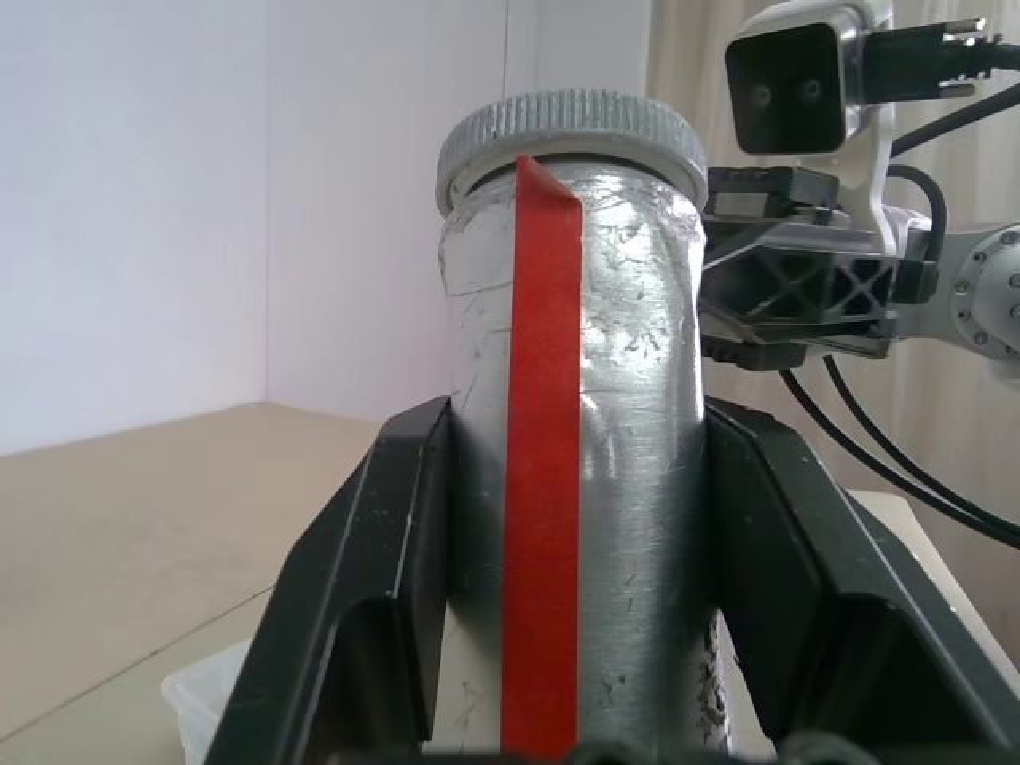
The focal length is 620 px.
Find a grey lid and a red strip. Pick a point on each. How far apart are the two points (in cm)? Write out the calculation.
Grey lid: at (608, 123), depth ≈ 9.0 cm
Red strip: at (544, 421), depth ≈ 7.5 cm
Offset in the image plane ≈ 4.4 cm
Depth offset = 9.0 - 7.5 = 1.5 cm
Straight-line distance = √(offset in the image plane² + depth offset²) = √(4.4² + 1.5²) = 4.6 cm
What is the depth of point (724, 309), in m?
0.15
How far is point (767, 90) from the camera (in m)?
0.20
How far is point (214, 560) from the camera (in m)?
0.44
